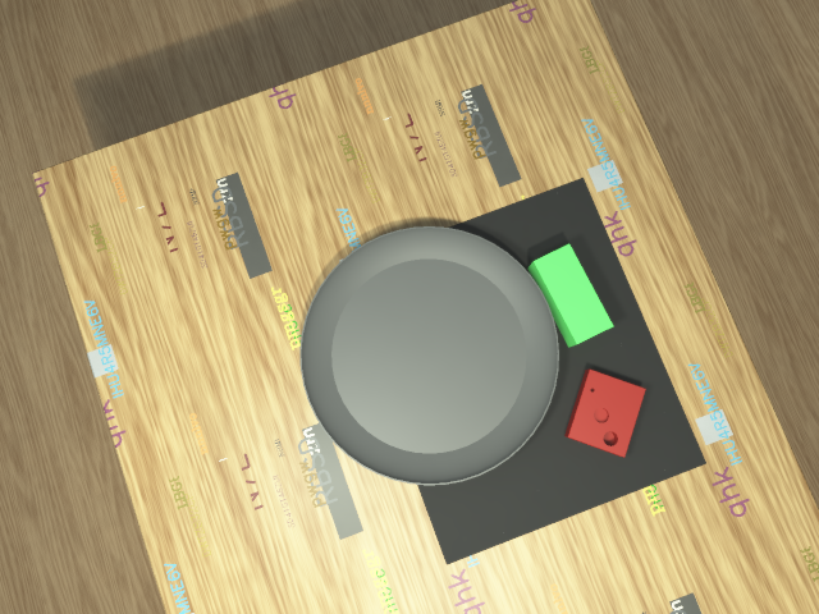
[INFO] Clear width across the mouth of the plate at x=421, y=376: 24.8 cm
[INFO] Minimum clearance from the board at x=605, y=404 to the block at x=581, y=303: 2.7 cm
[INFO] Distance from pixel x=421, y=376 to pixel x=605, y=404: 18.1 cm
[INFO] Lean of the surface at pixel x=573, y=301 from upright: 90°
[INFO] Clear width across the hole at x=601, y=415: 1.5 cm
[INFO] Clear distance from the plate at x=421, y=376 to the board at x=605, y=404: 3.1 cm
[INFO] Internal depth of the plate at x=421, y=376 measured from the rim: 2.4 cm
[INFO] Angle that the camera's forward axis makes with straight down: 8°
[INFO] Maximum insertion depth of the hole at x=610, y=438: 1.2 cm
